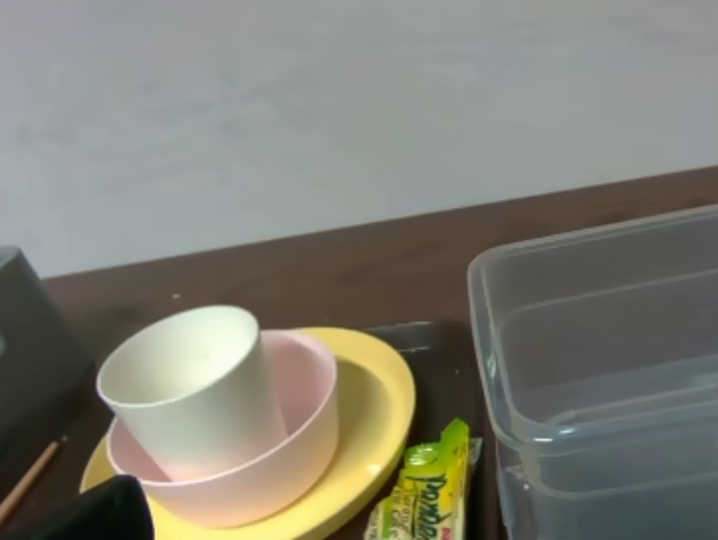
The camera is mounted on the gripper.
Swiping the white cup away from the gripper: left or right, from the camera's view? left
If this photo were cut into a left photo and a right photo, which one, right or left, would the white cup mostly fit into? left
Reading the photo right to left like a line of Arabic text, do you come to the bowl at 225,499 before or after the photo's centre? after
